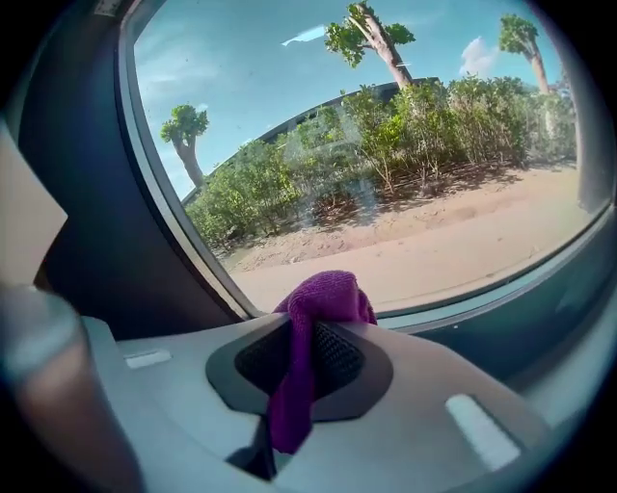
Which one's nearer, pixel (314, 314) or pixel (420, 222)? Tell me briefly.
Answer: Going with pixel (314, 314).
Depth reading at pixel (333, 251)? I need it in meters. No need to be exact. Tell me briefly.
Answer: Pixel (333, 251) sits about 0.64 metres away.
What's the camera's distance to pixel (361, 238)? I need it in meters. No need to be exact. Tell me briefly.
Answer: About 0.64 metres from the camera.
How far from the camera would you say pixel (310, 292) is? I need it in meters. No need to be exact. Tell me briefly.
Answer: 0.10 metres or so.
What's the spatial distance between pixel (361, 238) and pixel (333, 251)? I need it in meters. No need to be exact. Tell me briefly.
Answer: I'd say 0.15 metres.
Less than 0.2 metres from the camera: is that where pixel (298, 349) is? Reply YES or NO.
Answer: YES
